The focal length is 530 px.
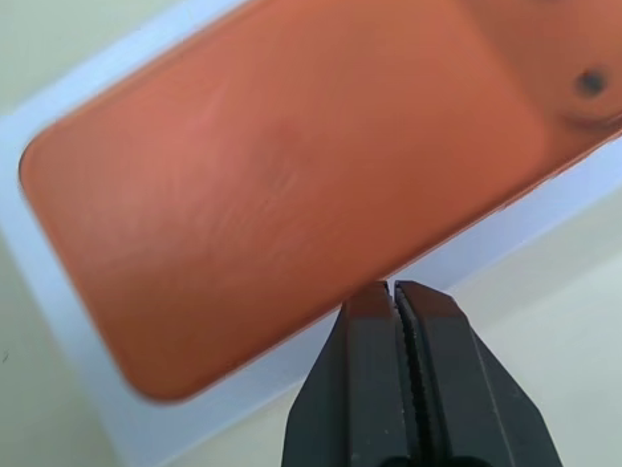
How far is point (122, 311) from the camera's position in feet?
0.369

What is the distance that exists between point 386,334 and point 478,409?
1.7cm

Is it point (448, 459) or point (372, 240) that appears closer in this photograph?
point (448, 459)

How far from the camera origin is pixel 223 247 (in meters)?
0.111

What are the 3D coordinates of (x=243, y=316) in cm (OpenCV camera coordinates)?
(-1.4, 1.7, 10.8)

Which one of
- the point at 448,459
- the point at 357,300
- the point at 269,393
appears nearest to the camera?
the point at 448,459

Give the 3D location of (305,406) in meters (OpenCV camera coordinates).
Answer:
(-0.001, 0.022, 0.067)

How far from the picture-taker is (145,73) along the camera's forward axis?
0.416 feet

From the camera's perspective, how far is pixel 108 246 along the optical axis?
0.116 m

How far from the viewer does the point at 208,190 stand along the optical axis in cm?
11.4

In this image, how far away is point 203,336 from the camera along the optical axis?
108mm

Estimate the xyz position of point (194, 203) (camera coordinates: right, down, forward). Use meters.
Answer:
(-0.025, -0.006, 0.114)

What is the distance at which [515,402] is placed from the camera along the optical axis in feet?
0.209

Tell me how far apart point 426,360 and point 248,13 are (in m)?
0.099

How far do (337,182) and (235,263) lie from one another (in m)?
0.027

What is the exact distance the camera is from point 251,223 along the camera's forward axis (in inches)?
4.37

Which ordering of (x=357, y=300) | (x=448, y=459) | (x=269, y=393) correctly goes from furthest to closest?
(x=269, y=393) → (x=357, y=300) → (x=448, y=459)

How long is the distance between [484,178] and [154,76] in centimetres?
7.9

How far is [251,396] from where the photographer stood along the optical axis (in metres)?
0.108

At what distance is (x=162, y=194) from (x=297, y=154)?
3.0 cm

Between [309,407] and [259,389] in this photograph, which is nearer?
[309,407]
